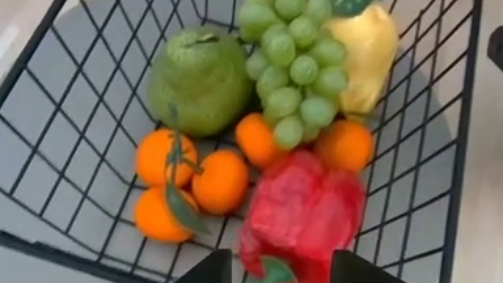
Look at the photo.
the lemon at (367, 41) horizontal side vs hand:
right
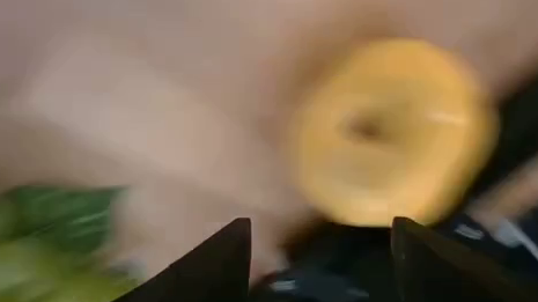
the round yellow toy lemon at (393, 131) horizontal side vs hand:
right
